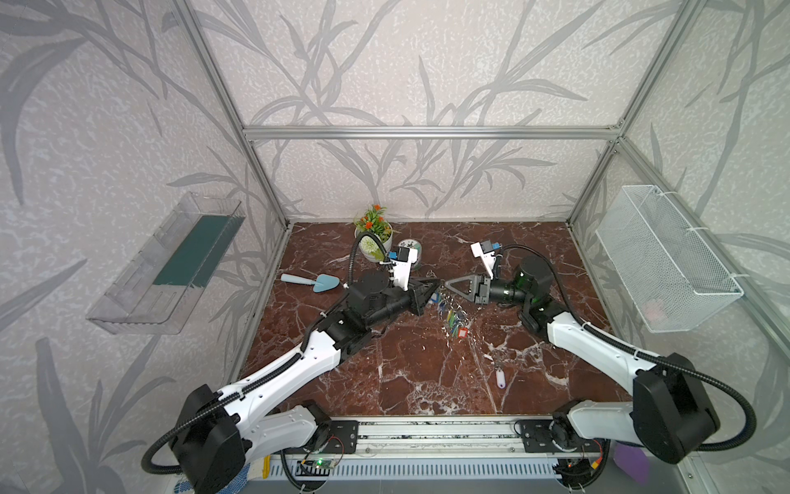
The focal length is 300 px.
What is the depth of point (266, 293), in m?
1.047
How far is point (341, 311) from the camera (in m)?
0.603
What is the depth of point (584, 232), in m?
1.220
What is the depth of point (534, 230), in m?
1.214
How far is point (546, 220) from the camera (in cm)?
127.3
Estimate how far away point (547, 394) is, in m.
0.821
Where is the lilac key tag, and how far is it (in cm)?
(500, 378), 84.9 cm
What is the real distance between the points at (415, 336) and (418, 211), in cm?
53.1
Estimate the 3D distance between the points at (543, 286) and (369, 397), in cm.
54.2
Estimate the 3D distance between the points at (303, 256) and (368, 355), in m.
0.466
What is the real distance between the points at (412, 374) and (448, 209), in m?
0.662
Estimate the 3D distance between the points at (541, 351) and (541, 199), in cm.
61.1
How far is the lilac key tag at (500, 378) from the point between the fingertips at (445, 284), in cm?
34.8
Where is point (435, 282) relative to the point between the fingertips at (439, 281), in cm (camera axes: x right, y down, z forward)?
-1.2, 0.0, -1.3
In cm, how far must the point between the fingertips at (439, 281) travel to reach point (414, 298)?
10.8
